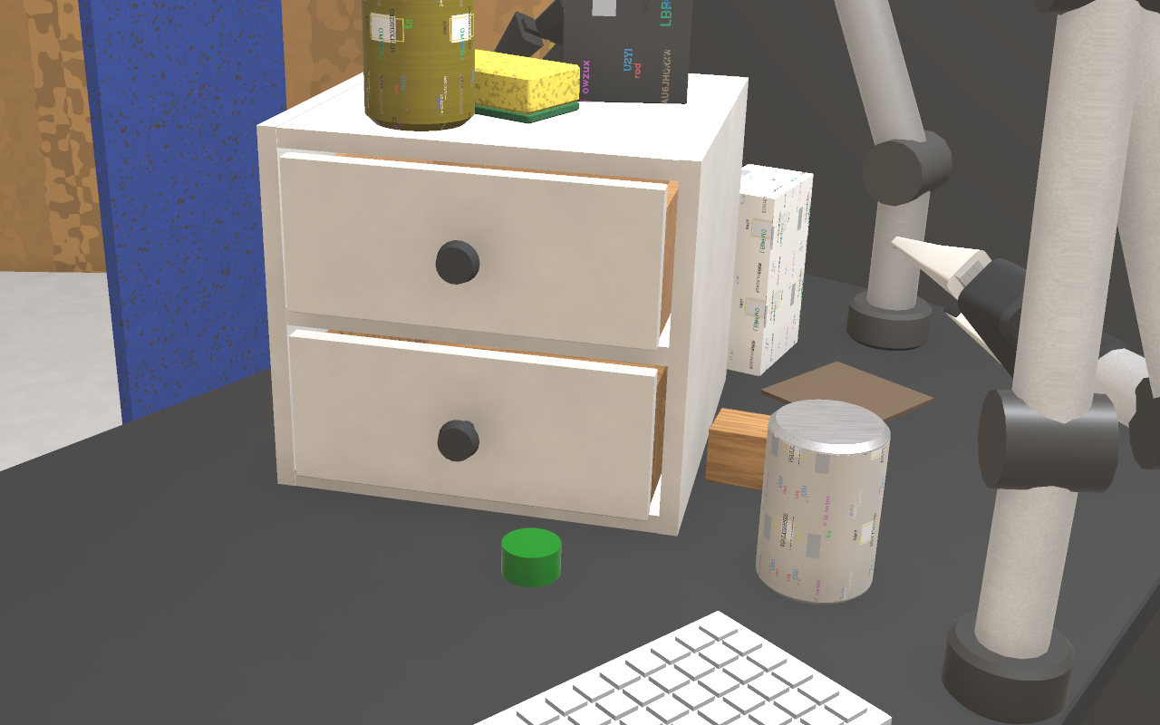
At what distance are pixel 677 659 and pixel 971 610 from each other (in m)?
0.207

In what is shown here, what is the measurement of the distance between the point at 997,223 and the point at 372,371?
75.3 cm

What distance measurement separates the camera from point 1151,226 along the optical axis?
70.2cm

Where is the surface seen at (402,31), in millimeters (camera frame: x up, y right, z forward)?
(205, -110, 861)

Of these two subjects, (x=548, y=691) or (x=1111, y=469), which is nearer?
(x=1111, y=469)

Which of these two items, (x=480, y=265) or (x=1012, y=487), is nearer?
(x=1012, y=487)

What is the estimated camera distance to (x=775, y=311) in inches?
47.15

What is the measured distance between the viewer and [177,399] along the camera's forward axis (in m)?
3.134

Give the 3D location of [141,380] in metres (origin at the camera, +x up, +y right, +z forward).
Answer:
(-0.039, -0.959, 3.040)

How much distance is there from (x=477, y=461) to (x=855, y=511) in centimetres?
25.5

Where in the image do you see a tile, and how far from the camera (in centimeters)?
(849, 391), 116.4 centimeters

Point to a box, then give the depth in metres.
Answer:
[768, 266], 1.159 metres

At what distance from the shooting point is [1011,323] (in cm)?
85.9

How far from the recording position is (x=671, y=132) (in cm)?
90.8

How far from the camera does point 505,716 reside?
72.0cm

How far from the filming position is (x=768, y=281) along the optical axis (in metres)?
1.166

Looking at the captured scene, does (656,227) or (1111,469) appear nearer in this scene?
(1111,469)

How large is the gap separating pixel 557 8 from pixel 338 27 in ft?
8.361

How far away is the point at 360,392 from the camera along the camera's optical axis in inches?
36.74
